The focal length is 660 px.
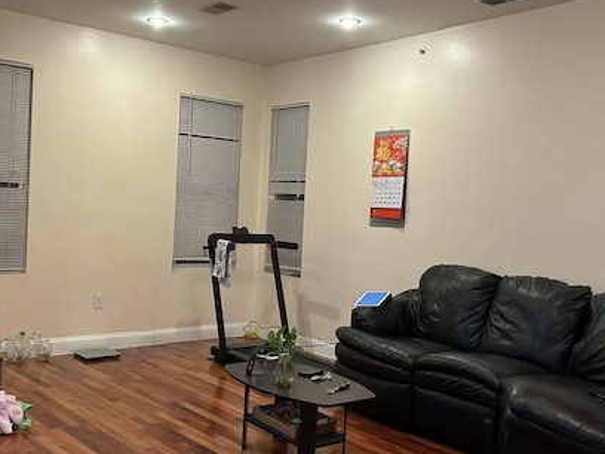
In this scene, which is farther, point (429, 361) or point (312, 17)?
point (312, 17)

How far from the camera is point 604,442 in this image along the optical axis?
2.67 meters

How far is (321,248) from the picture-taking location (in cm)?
592

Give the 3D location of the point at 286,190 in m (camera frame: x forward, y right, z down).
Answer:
(6.34, -0.15, -0.35)

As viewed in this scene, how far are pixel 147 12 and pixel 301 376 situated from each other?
2956 millimetres

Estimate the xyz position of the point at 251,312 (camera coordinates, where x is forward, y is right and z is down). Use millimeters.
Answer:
(6622, -511, 855)

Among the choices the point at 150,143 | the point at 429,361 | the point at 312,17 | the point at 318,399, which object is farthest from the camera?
the point at 150,143

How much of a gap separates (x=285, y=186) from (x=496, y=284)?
2.60 metres

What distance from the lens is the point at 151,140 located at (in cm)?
585

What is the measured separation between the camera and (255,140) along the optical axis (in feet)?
21.6

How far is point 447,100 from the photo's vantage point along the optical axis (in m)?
4.87

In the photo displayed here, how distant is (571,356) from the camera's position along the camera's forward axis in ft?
12.1

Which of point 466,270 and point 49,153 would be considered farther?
point 49,153

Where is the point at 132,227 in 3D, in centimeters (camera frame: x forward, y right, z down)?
(579, -148, 1)

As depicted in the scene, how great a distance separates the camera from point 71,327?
5462mm

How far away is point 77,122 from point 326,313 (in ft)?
8.72

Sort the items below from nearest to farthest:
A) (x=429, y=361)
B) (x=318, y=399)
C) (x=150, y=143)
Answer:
(x=318, y=399), (x=429, y=361), (x=150, y=143)

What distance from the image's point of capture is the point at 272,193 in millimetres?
6527

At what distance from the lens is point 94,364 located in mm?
5135

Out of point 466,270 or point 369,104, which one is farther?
point 369,104

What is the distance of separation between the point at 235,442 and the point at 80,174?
113 inches

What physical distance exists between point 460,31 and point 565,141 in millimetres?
1201

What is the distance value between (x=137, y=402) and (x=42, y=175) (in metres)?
2.11
